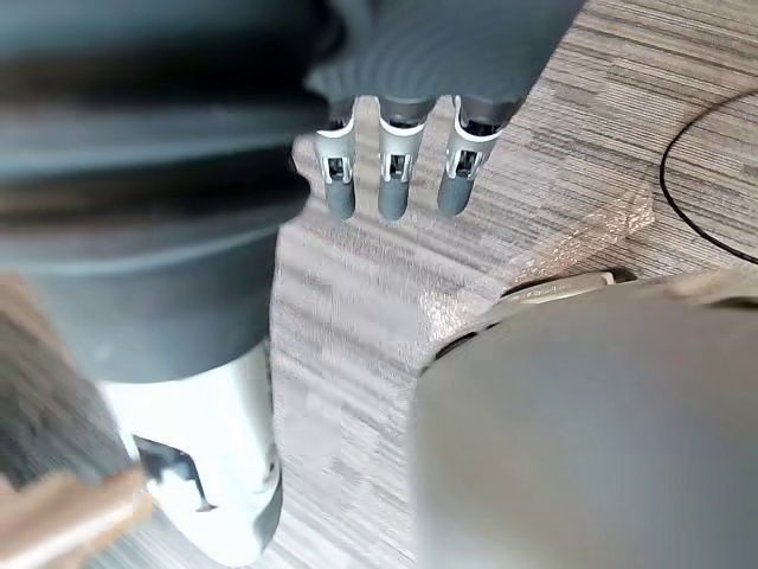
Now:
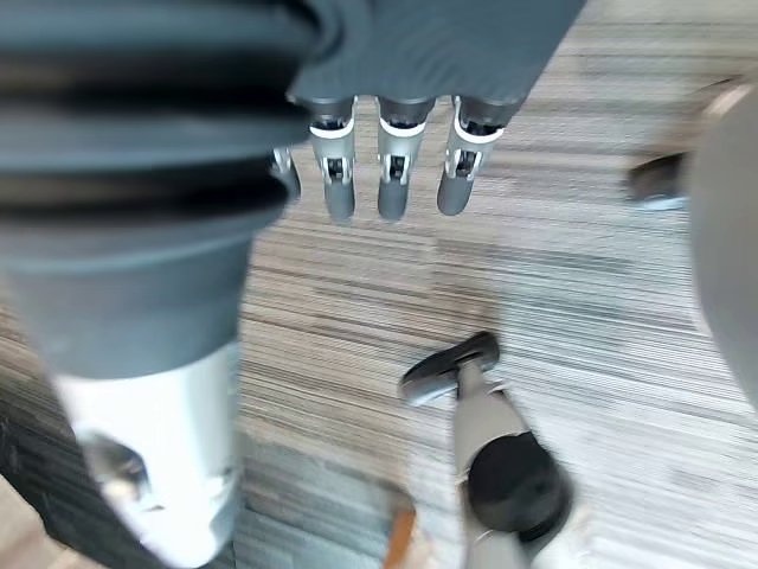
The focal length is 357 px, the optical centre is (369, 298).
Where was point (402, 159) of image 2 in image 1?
on the gripper
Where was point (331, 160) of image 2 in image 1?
on the gripper
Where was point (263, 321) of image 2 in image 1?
hidden
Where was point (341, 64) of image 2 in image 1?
on the gripper
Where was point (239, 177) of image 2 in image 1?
on the gripper
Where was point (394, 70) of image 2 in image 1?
on the gripper
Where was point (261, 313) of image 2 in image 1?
hidden
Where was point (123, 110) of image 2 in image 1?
on the gripper
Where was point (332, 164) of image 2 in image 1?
on the gripper
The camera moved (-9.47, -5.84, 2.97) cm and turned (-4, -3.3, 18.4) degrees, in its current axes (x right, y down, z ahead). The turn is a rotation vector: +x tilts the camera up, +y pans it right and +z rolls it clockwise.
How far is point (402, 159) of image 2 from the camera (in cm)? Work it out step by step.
In image 1: it moves with the camera, so can't triangulate
Depth by eye ≈ 14.4 cm
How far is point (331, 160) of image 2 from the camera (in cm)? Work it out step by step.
In image 1: it moves with the camera, so can't triangulate
Depth by eye ≈ 13.7 cm
